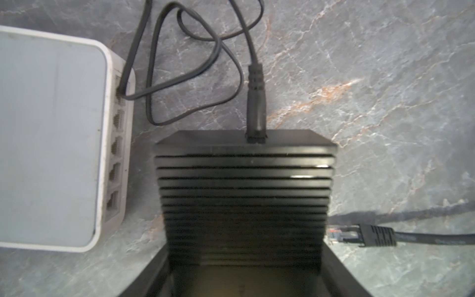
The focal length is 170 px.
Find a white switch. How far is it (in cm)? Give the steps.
Pixel: (51, 141)
Endpoints: (66, 36), (66, 251)
Apparent size = 251 − 36 = 215 px
Physical size ≈ 10.3 cm
Depth = focal length × physical size ÷ apparent size = 170 × 10.3 ÷ 215 = 8.1 cm
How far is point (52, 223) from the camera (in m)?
0.087
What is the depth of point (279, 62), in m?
0.114
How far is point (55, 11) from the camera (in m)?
0.101
